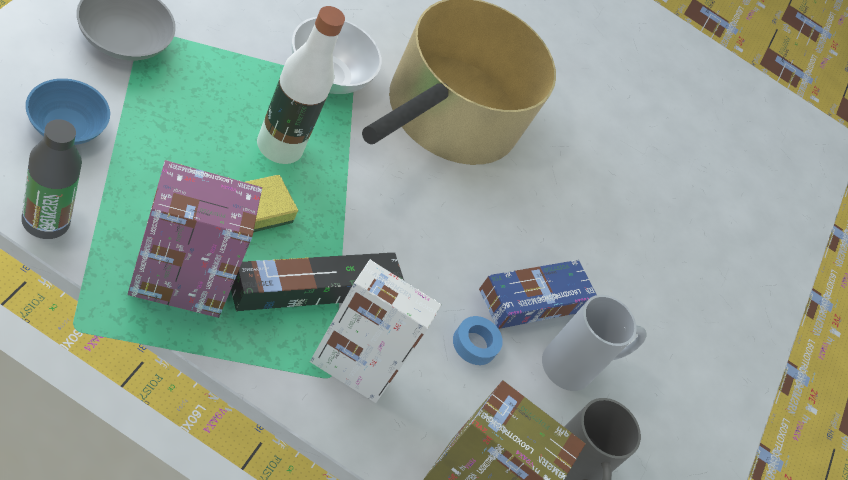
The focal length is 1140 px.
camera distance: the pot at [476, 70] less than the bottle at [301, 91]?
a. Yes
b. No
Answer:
b.
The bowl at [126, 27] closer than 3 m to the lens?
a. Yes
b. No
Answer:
a.
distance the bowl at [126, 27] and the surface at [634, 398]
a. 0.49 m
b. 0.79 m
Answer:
b.
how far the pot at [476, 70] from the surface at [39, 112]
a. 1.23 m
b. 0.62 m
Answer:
b.
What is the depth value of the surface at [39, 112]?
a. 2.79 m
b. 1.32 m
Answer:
b.
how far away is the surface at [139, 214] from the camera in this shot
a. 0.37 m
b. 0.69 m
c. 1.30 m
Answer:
c.
